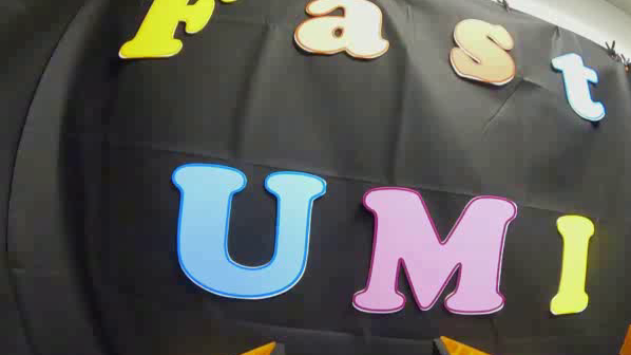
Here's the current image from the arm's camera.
lens-to-spot at (450,139) distance (mm) = 682
camera depth of the spot at (326,327) (mm) = 641
the spot at (492,132) depth from viewpoint (mm) = 677
d(the spot at (410,242), the spot at (443,160)) (mm) = 210
measured depth of the spot at (426,0) (mm) = 736
the spot at (443,160) camera distance (mm) = 677
the spot at (497,246) range from camera (mm) = 638
